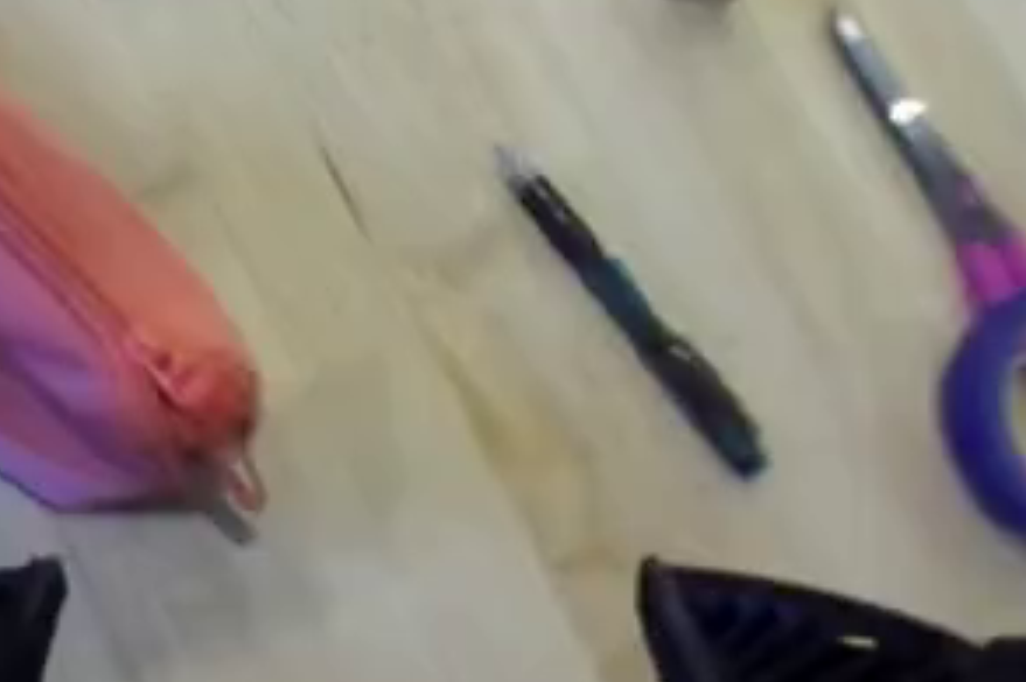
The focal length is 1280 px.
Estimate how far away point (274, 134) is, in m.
0.432
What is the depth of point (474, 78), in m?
0.456
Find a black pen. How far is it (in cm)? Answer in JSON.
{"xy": [695, 386], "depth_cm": 44.1}
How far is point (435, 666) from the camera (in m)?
0.405
